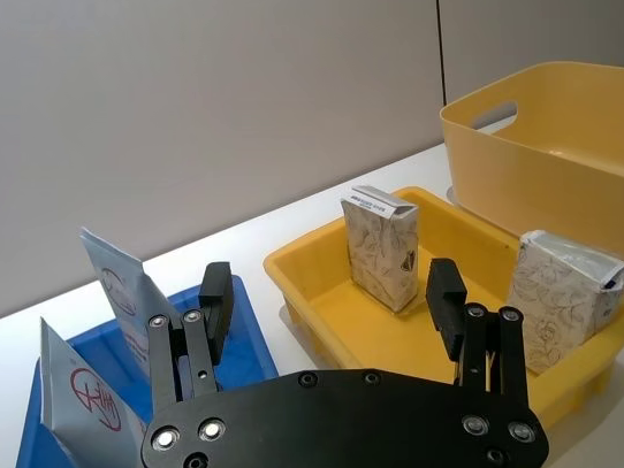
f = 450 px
**Question:** Estimate how far from the lens the red round logo at (83, 401) is. In cm, please. Roughly is fine. Write numbers in words.
**Answer:** Twenty-two centimetres.

**Question:** Judge whether the spot at (373, 259) lies more than 60 centimetres away from the camera.
**Answer:** Nope.

**Question:** Tell me how far into the scene the spot at (91, 284) sits, measured from the camera. In cm, please. Roughly is fine. Write numbers in words.
**Answer:** Fifty-four centimetres.

**Question:** Depth of the spot at (447, 48) from the viewer? In cm, please. Roughly is fine. Write numbers in words.
**Answer:** Sixty-one centimetres.

**Question:** The spot at (37, 458): more than 50 centimetres from the lens or not?
**Answer:** Nope.

**Question:** How far does the spot at (598, 232) lie from the point of view of this shot? In cm, please. Roughly is fine. Write numbers in words.
**Answer:** Thirty-six centimetres.

**Question:** how far away is the spot at (269, 335) from the camera in this shot
In cm, please. Roughly is fine. Write numbers in words.
**Answer:** Forty-one centimetres.

